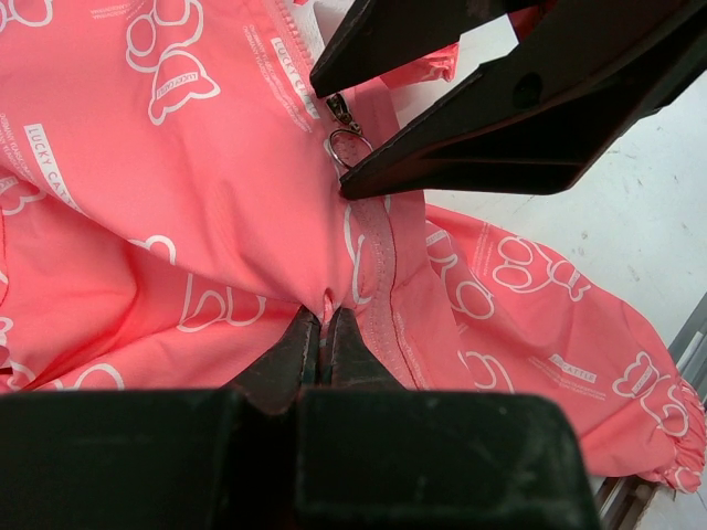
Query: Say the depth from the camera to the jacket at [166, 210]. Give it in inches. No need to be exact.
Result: 6 inches.
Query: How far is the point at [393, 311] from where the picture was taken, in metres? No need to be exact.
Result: Looks like 0.17 metres.
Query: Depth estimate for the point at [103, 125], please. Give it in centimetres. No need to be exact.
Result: About 17 centimetres from the camera.
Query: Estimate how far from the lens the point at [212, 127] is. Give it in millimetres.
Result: About 154 millimetres.
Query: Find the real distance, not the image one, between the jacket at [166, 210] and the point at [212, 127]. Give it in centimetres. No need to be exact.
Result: The distance is about 3 centimetres.
